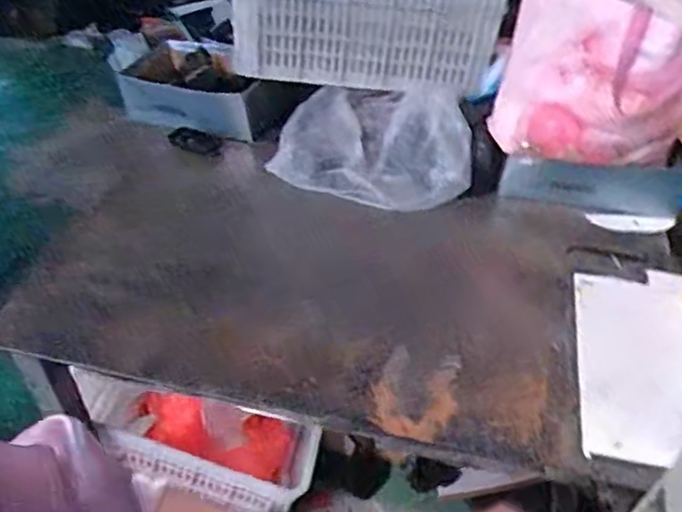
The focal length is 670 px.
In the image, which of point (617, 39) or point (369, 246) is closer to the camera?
point (617, 39)

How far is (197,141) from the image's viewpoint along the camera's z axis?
4.139ft

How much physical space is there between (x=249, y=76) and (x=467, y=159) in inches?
17.28

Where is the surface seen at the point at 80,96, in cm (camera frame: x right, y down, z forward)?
(-99.9, -61.2, 256.4)

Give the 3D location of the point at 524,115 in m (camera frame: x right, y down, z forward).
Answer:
(0.299, -0.228, 1.088)

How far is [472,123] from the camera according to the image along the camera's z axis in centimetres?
118.4

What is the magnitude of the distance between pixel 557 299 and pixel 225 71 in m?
0.82

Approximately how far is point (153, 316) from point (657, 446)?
699mm

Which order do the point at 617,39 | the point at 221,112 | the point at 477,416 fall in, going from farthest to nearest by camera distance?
1. the point at 221,112
2. the point at 617,39
3. the point at 477,416

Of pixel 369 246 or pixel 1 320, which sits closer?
pixel 1 320

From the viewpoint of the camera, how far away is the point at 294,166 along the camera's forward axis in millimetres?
1227

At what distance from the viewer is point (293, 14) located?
45.83 inches

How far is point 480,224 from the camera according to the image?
1.14 meters

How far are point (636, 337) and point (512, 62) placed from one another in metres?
0.48

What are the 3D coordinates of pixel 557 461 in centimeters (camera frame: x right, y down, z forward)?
(26.4, 25.1, 81.7)

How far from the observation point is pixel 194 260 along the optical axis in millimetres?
1237

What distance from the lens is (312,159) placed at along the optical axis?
1.23 metres

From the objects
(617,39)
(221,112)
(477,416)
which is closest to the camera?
(477,416)

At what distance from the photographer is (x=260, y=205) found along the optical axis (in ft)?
3.97

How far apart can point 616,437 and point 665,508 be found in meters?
0.22

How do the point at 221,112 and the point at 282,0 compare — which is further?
the point at 221,112

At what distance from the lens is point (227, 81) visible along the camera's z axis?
135.9cm

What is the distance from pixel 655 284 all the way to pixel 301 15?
73.1cm
